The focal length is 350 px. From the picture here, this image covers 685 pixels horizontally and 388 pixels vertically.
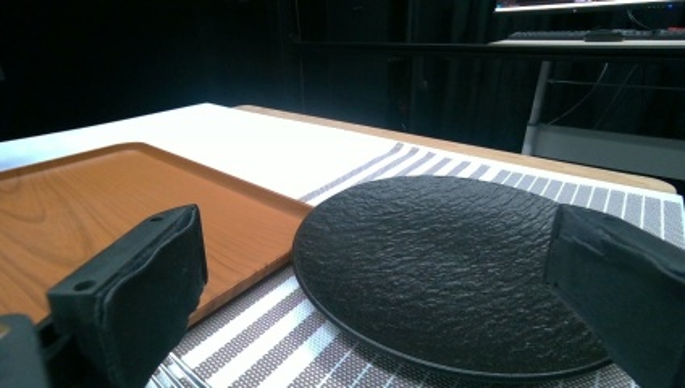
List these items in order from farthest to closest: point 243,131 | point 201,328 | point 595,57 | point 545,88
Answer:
point 545,88
point 595,57
point 243,131
point 201,328

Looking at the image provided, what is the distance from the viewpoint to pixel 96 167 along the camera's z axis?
16.96 inches

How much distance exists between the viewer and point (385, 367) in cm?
17.4

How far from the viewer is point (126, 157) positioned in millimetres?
460

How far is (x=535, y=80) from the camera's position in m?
1.632

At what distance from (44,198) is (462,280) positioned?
40.7 cm

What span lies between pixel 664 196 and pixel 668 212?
0.040 m

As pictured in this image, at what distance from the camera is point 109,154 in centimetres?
47.0

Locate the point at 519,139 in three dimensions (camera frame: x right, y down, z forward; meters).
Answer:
(0.896, -0.272, 1.765)

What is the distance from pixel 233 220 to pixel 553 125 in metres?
1.712

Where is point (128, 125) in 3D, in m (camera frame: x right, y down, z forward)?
(-0.380, -0.122, 0.621)

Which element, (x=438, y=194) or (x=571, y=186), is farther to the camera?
(x=571, y=186)

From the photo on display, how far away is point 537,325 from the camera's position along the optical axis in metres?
0.178

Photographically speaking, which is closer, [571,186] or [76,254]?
[76,254]

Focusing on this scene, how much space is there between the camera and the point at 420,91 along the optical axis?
181.0 centimetres

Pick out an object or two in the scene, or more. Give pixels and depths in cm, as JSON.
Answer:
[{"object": "black textured plate", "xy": [453, 267], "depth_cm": 22.7}]

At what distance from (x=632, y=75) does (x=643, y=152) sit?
39.7 cm

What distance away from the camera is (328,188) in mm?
366
